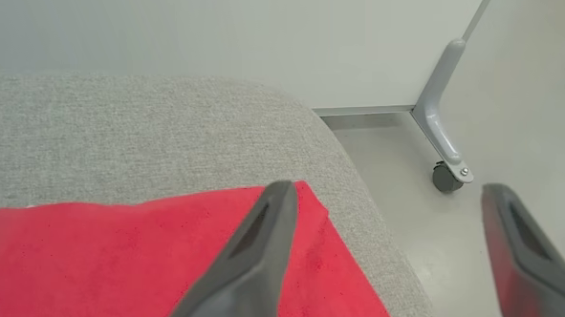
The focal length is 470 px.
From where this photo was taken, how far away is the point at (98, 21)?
Roughly 591 mm.
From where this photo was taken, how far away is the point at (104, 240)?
Roughly 202 mm.
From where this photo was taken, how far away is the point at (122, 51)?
Roughly 623 mm.
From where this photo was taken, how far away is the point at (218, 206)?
Roughly 230 mm.
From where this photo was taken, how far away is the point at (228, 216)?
Roughly 227 mm.
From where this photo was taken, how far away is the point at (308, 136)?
Roughly 395 mm.
